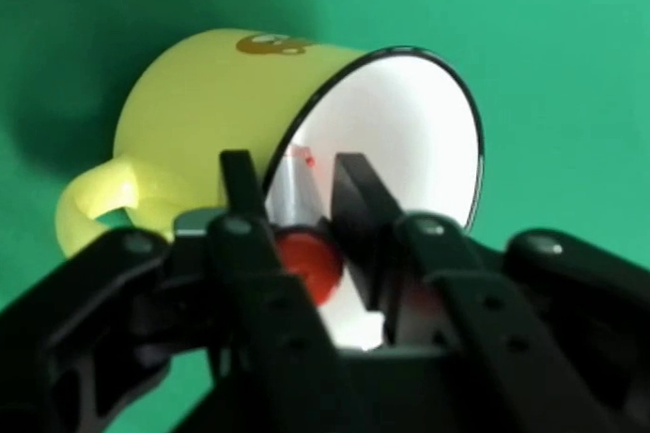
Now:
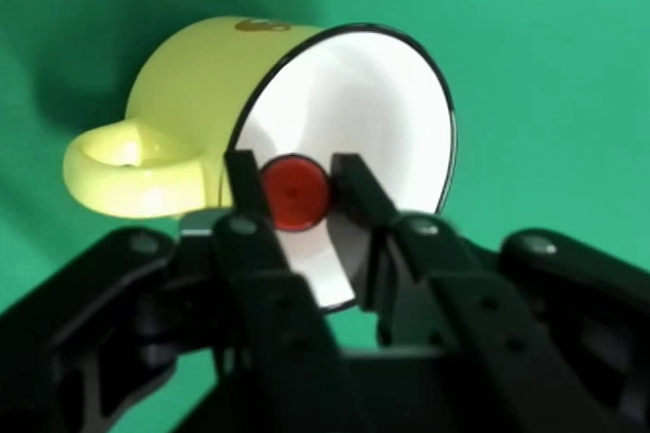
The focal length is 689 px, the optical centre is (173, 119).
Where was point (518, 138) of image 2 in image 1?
[513, 153]
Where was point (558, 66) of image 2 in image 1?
[551, 76]
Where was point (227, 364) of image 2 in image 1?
on the gripper
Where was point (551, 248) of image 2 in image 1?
on the gripper
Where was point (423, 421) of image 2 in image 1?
on the gripper
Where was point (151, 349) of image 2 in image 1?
on the gripper
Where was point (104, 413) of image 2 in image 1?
on the gripper
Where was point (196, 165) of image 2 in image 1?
hidden
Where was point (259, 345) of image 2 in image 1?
on the gripper
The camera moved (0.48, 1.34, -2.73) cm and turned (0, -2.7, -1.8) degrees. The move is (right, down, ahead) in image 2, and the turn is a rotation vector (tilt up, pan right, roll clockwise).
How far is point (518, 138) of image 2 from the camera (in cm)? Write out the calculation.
Match in image 1: (513, 153)
Lens distortion: small
Without the rotation = (513, 153) rotated by (0, 2.7, 1.8) degrees = (553, 165)
Parallax in x = 553 - 518 = 35 px
Pixels from centre = 553 - 173 = 380 px
Depth = (focal length * move right - pixels from centre * move ahead) / parallax = (689 * 0.48 - 380 * (-2.73)) / 35 = (330.72 - (-1037.4)) / 35 = 1368.12 / 35 = 39.1 cm
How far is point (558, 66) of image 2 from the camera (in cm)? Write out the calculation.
Match in image 1: (551, 76)
Lens distortion: small
Without the rotation = (551, 76) rotated by (0, 2.7, 1.8) degrees = (596, 88)
Parallax in x = 596 - 558 = 38 px
Pixels from centre = 596 - 173 = 423 px
Depth = (focal length * move right - pixels from centre * move ahead) / parallax = (689 * 0.48 - 423 * (-2.73)) / 38 = (330.72 - (-1154.79)) / 38 = 1485.51 / 38 = 39.1 cm
